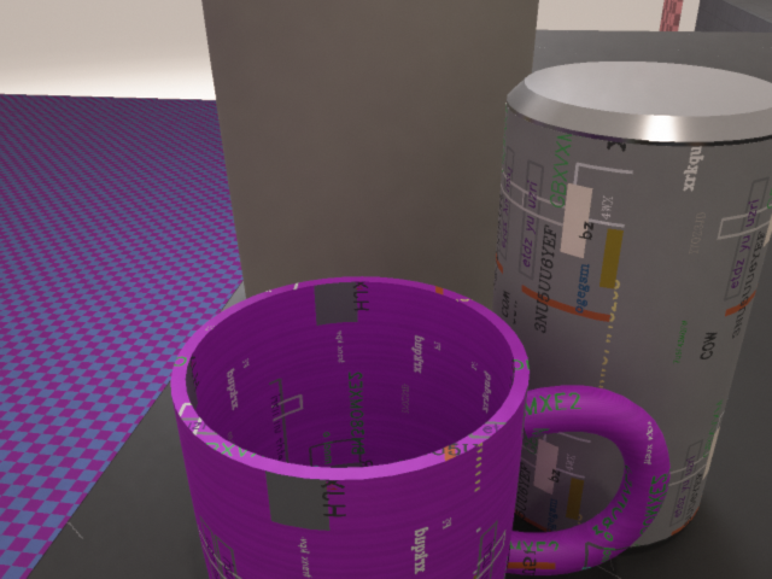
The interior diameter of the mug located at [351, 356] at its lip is 68mm.
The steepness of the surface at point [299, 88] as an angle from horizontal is 89°.
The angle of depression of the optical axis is 28°.
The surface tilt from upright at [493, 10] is 1°.
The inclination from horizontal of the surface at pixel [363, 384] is 89°.
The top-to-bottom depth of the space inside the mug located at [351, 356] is 72mm.
